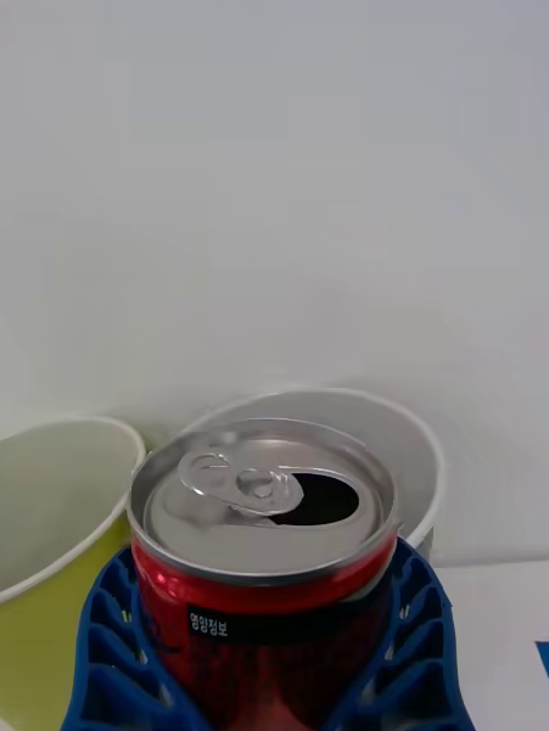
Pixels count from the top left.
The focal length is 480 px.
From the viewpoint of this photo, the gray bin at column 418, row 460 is 0.330 meters away.
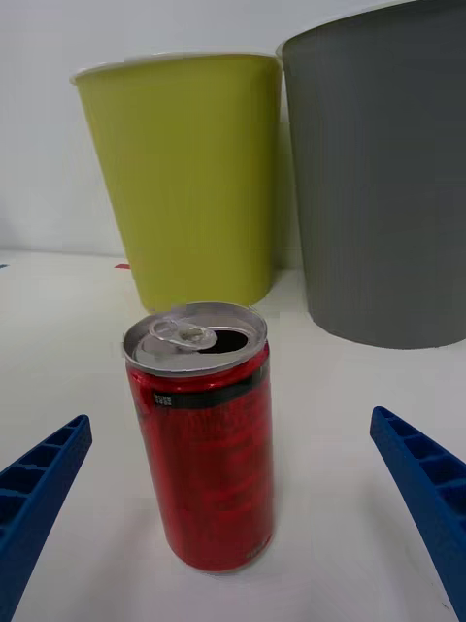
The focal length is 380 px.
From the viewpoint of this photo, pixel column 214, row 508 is 0.142 meters away.
